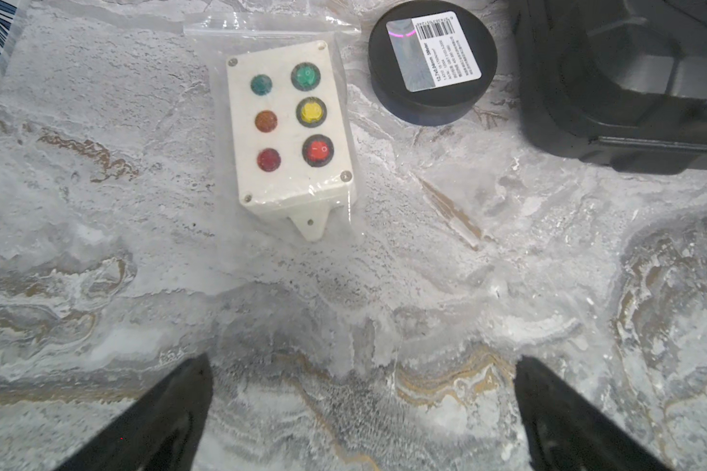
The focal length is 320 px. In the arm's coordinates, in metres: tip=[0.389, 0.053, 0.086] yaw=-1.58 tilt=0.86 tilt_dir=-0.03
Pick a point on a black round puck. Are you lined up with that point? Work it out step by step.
Black round puck: at (432, 68)
Going straight down, the gripper lands at: (359, 361)
Error right in the image: about 0.046 m
Error up in the image: about 0.156 m
Image right, in the arm's axes = (cos(yaw), sin(yaw)) = (cos(-1.58), sin(-1.58)) = (-0.009, -1.000)
Image up, in the arm's axes = (-sin(yaw), cos(yaw)) = (1.000, -0.009)
Move = error right * image right + error up * image up = 0.046 * (-0.009, -1.000) + 0.156 * (1.000, -0.009) = (0.156, -0.047) m
New position = tip + move = (0.389, 0.053) + (0.156, -0.047) = (0.545, 0.006) m
Distance to move = sqrt(0.156^2 + (-0.047)^2) = 0.163 m
Lined up (within 0.02 m)? 0.163 >= 0.02, so no
